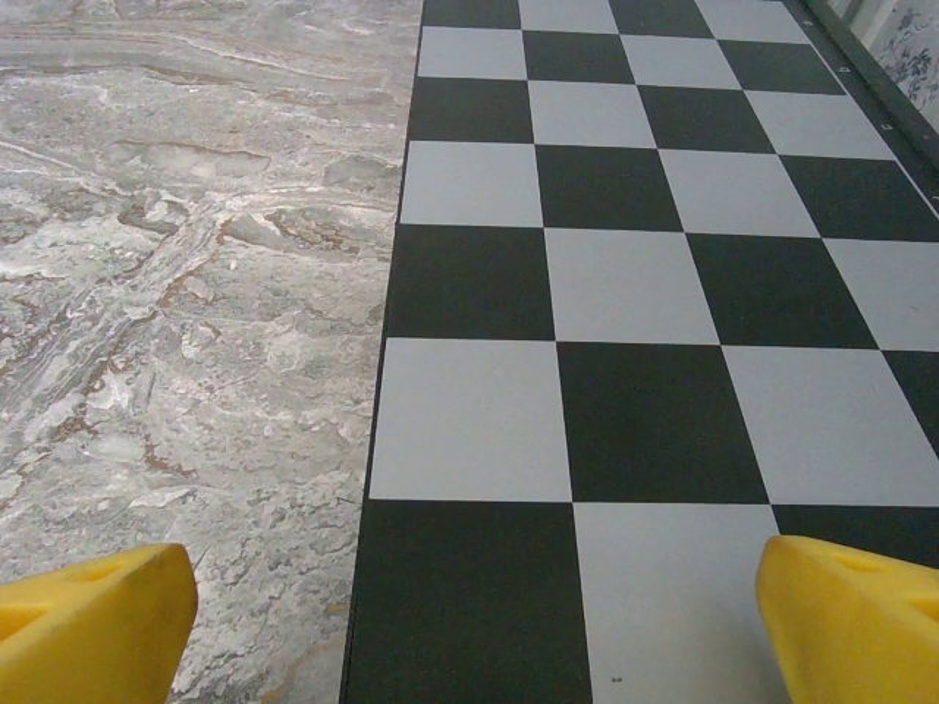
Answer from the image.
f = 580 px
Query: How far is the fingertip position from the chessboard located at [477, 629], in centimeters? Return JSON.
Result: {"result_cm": 1.3}
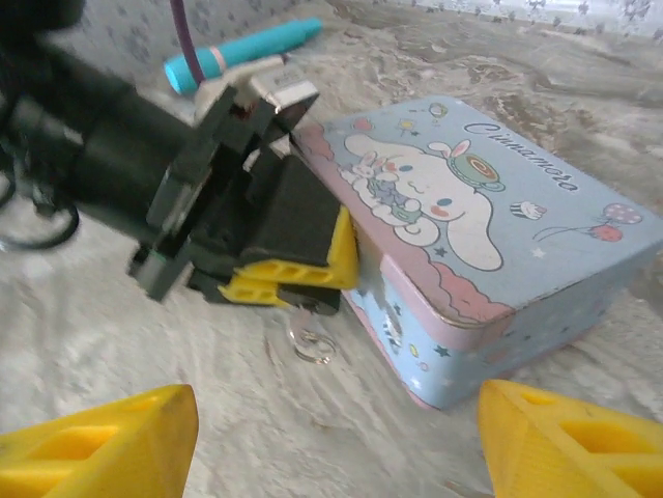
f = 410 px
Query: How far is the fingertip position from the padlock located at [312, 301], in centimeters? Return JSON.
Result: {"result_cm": 10.4}
